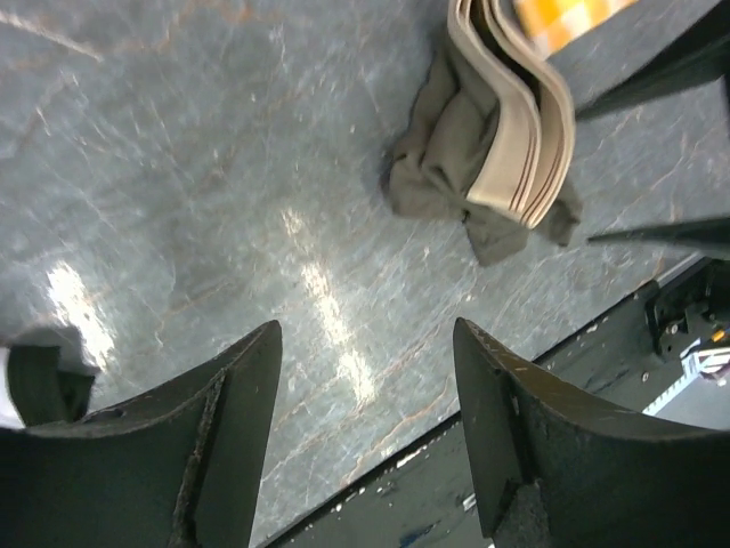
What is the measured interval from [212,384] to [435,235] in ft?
0.798

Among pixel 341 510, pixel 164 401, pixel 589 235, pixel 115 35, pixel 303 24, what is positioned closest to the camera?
pixel 164 401

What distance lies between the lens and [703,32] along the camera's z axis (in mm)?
197

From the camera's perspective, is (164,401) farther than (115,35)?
No

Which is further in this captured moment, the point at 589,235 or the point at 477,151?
the point at 589,235

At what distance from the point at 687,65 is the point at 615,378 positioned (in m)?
0.295

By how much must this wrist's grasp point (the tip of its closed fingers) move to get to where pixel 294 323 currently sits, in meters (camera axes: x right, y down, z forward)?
(-0.046, 0.011, 0.129)

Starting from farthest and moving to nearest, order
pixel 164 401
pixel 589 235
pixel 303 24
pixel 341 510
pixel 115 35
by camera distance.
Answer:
pixel 589 235, pixel 341 510, pixel 303 24, pixel 115 35, pixel 164 401

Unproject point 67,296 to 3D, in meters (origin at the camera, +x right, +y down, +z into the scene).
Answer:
(-0.154, 0.010, 0.225)

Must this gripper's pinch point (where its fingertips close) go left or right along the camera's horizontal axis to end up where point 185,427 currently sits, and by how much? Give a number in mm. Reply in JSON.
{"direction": "left", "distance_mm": 29}

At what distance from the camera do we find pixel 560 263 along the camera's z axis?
37.4 centimetres

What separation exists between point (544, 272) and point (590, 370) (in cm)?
10.9

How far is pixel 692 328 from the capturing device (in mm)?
444

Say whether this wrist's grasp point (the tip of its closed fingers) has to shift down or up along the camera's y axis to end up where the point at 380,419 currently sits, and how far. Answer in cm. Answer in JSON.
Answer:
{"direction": "down", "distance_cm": 8.1}

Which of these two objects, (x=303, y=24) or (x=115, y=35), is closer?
(x=115, y=35)

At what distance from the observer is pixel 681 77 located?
22.1cm

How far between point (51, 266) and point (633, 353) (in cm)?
46.4

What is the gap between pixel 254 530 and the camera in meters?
0.280

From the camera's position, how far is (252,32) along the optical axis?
252mm

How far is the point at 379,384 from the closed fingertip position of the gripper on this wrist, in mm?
169

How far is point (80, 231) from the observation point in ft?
0.737

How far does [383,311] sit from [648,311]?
28.5 cm

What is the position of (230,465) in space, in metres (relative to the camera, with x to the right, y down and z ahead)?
(-0.031, 0.041, 0.097)

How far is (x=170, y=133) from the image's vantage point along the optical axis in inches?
9.39

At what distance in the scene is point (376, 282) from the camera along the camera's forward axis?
0.986 ft

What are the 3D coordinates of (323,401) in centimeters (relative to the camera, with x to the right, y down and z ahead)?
(-3.1, 8.2, 29.2)

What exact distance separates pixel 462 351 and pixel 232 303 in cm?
16.7
